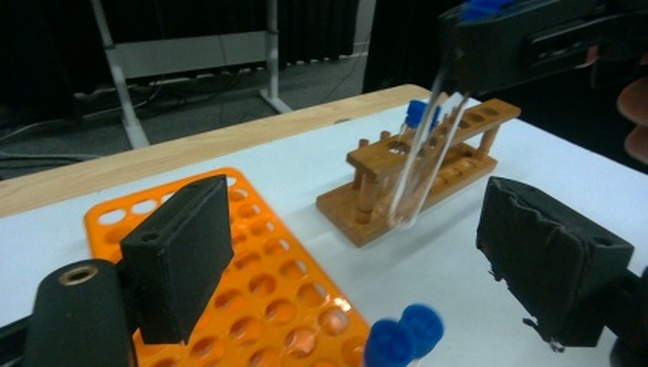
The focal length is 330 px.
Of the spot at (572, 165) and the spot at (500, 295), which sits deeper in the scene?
the spot at (572, 165)
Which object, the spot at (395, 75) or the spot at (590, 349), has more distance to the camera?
the spot at (395, 75)
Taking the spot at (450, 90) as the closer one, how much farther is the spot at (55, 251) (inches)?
approx. 6.0 inches
